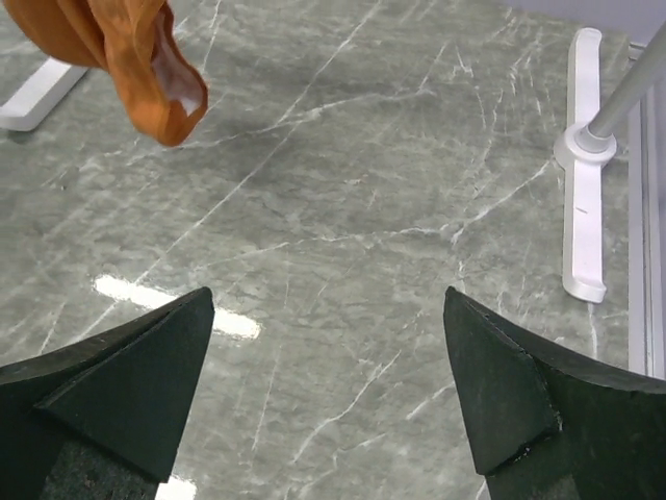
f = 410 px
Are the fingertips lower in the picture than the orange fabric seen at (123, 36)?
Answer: yes
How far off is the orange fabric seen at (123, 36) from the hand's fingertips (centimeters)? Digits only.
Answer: 23.3
